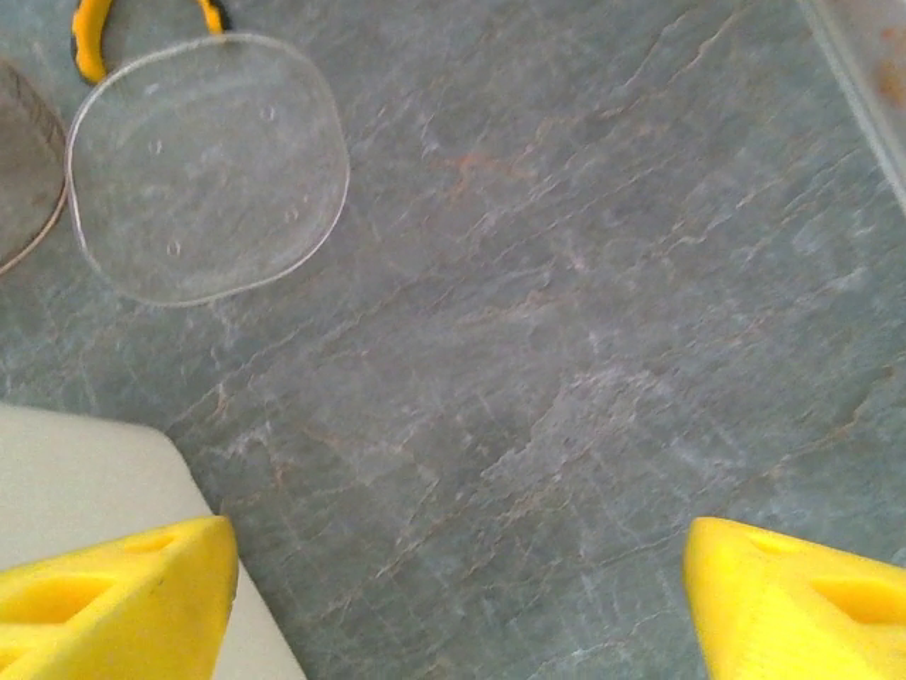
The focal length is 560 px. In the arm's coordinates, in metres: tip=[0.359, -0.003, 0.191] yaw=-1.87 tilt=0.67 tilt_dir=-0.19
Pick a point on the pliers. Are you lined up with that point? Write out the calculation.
Pliers: pixel (89, 46)
Spot straight below the gripper: (492, 484)
Gap right in the picture ≈ -0.222 m
Gap up in the picture ≈ 0.238 m
Picture right, in the arm's axes = (cos(yaw), sin(yaw)) = (cos(-1.87), sin(-1.87)) = (-0.295, -0.956)
Picture up, in the arm's axes = (-sin(yaw), cos(yaw)) = (0.956, -0.295)
Move = gap right × picture right + gap up × picture up = -0.222 × (-0.295, -0.956) + 0.238 × (0.956, -0.295) = (0.293, 0.142) m
New position = tip + move = (0.359, -0.003) + (0.293, 0.142) = (0.652, 0.139) m
Length of the move = √(0.293² + 0.142²) = 0.326 m
Lined up (within 0.02 m)? 0.326 ≥ 0.02, so no
